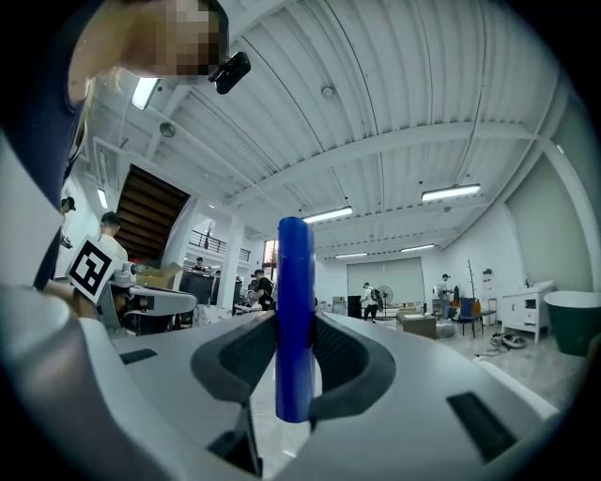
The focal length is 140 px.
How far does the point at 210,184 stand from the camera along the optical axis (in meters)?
2.285

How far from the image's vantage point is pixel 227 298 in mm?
2350

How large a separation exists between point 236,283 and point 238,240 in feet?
2.972

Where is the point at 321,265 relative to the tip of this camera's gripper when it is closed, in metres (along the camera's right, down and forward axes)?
(0.869, 0.846, 4.928)

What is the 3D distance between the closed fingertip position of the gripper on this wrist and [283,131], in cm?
191.2

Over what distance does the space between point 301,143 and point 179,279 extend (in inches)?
107.14

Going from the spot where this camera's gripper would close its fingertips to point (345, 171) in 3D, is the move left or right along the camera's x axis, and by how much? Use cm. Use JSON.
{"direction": "right", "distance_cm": 72.6}

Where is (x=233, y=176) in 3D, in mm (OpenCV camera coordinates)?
(-1074, -1077, 2107)

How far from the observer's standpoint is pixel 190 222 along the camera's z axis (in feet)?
7.024

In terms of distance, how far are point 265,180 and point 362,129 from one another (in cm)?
157.5

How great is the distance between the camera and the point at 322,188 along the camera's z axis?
2326 millimetres

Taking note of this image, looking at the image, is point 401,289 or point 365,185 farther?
point 401,289

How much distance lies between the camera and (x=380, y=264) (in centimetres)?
432.3

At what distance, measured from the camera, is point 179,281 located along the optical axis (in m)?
1.851

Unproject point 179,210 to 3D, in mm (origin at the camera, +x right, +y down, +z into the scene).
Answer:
(-2449, -620, 2388)

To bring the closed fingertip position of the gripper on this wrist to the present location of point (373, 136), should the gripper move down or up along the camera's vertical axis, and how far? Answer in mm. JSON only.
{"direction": "up", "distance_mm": 1301}

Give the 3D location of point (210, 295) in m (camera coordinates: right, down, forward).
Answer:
(-1.647, 1.037, 2.323)

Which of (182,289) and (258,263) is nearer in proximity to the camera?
(182,289)

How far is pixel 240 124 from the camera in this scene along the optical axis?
1.314m

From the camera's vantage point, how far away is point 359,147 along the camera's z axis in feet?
4.697

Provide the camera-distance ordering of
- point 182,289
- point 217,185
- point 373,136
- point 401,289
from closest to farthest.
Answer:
point 373,136 → point 182,289 → point 217,185 → point 401,289

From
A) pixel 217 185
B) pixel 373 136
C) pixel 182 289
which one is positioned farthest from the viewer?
pixel 217 185

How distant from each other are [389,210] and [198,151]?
12.077ft

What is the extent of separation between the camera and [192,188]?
6.604 ft

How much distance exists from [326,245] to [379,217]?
1.876m

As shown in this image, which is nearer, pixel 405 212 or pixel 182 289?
pixel 182 289

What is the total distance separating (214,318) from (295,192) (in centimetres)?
238.6
